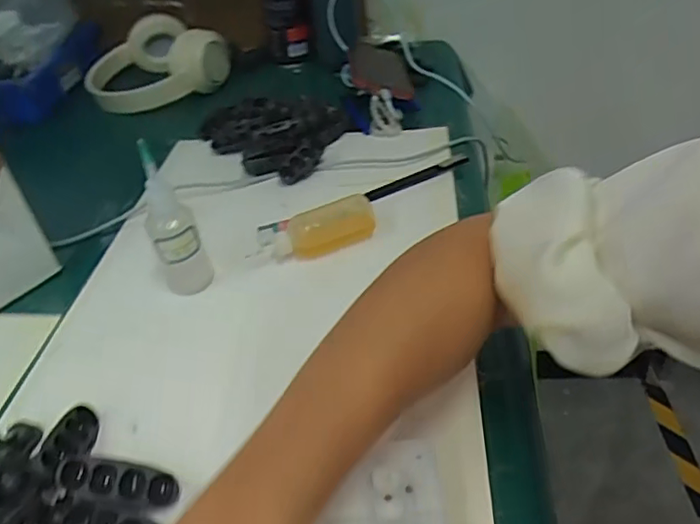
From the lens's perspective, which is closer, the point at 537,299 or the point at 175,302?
the point at 537,299

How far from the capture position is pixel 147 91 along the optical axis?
0.732 metres

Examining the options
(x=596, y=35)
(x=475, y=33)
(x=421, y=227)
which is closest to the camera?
(x=421, y=227)

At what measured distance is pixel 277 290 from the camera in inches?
19.01

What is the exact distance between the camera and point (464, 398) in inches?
13.22

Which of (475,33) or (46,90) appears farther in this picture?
(475,33)

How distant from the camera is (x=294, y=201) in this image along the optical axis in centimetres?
58.8

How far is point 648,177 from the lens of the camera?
0.275 meters

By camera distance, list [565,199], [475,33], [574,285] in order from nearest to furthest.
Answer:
[574,285], [565,199], [475,33]

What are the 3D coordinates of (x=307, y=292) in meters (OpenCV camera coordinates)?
(-0.036, 0.026, 0.487)

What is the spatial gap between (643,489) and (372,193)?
979 millimetres

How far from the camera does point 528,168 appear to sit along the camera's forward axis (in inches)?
38.02

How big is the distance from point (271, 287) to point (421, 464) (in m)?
0.216

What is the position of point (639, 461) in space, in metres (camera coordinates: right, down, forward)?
(0.580, 0.401, 1.152)

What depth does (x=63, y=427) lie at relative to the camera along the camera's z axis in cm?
34.9

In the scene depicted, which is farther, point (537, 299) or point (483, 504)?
point (483, 504)

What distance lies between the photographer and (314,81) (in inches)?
33.09

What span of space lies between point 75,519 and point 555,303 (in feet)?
0.893

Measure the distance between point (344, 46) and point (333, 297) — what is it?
17.37 inches

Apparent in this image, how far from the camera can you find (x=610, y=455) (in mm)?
1150

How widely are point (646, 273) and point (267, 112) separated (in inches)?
17.97

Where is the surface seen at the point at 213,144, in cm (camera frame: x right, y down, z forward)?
(-15.6, -13.4, 65.7)

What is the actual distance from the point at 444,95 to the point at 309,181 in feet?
0.817
